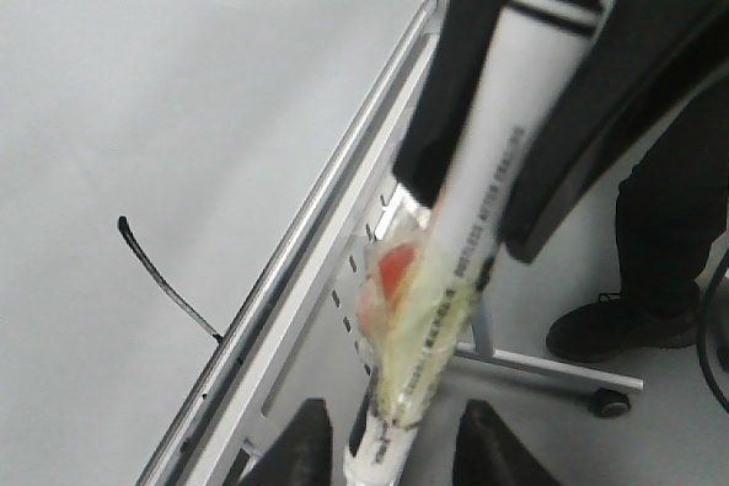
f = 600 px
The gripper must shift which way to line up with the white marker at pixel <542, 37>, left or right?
right
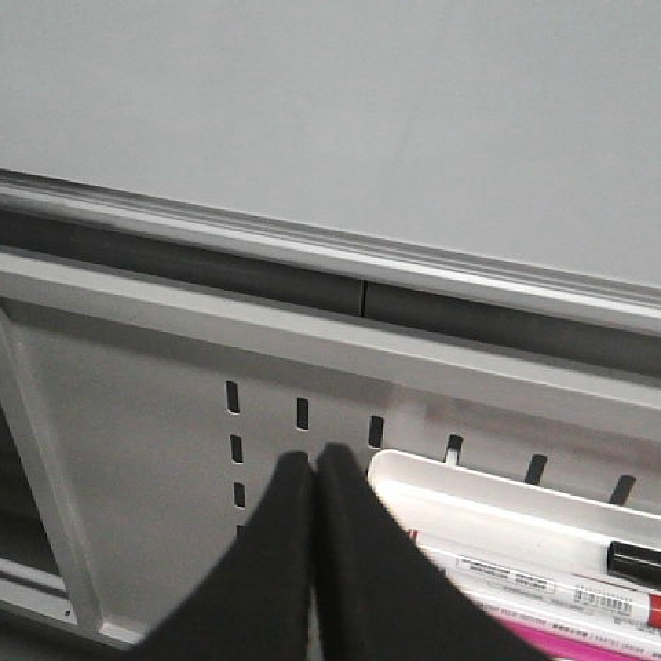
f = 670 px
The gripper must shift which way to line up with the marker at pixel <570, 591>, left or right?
right
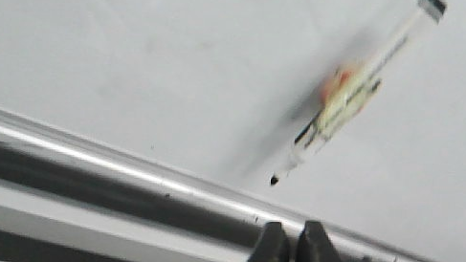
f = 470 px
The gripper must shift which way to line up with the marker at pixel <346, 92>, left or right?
right
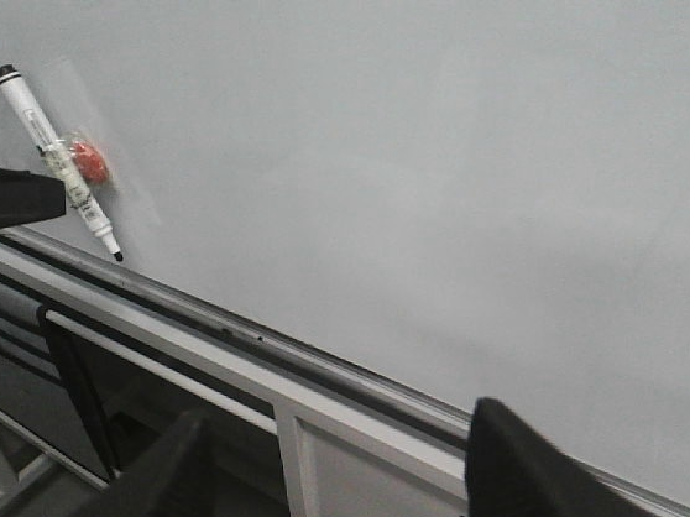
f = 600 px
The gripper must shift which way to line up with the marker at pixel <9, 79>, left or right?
left
